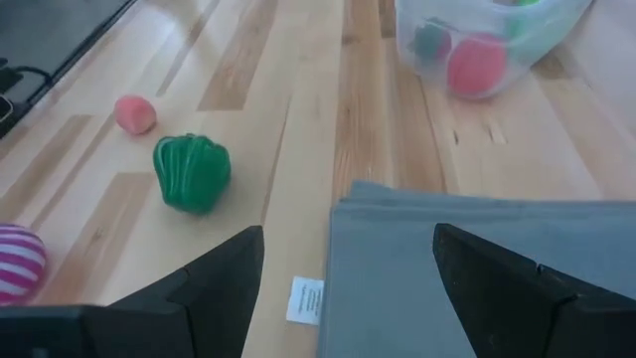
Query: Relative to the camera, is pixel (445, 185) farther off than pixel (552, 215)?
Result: Yep.
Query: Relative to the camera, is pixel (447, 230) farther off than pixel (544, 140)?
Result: Nope.
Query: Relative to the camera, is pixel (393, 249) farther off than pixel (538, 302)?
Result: Yep.
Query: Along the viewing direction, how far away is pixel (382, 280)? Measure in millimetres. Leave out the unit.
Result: 171
